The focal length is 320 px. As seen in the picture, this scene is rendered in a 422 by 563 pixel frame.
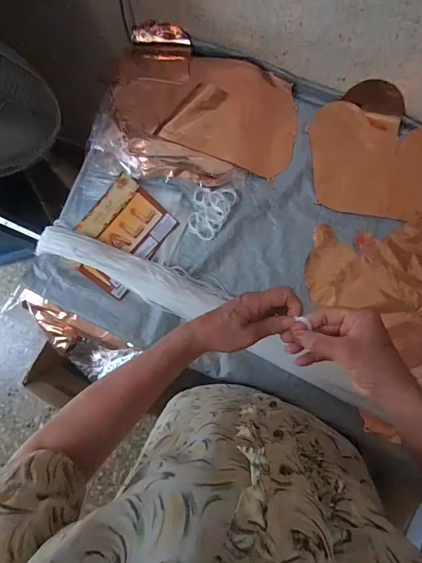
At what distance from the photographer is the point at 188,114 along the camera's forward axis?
651 millimetres

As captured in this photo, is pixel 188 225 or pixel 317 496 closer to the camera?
pixel 317 496

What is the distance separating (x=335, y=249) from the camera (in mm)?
649

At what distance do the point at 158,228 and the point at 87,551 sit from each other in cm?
56.8

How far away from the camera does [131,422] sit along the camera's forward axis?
0.384 m

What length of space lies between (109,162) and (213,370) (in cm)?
50.9

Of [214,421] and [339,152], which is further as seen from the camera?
[339,152]

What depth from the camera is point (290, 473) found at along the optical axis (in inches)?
11.11

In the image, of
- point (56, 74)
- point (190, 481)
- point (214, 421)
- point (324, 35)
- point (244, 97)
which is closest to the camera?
point (190, 481)

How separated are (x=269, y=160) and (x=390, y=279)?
1.119ft

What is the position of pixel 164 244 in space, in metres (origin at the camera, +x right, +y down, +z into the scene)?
(-0.099, -0.079, 0.697)

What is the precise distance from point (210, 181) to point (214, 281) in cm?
21.0

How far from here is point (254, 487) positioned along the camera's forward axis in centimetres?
22.1

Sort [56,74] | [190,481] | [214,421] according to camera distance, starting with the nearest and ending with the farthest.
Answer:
1. [190,481]
2. [214,421]
3. [56,74]

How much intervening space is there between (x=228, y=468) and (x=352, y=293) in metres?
0.482

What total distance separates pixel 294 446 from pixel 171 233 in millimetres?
480

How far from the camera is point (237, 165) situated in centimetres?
67.1

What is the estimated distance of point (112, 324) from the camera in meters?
0.673

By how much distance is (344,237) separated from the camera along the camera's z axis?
25.70 inches

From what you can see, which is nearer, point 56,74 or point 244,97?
point 244,97

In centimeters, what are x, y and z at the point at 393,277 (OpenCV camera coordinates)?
(35.9, -0.9, 63.7)

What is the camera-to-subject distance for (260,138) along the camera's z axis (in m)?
0.667

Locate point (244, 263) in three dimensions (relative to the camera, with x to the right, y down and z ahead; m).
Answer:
(0.069, -0.038, 0.672)
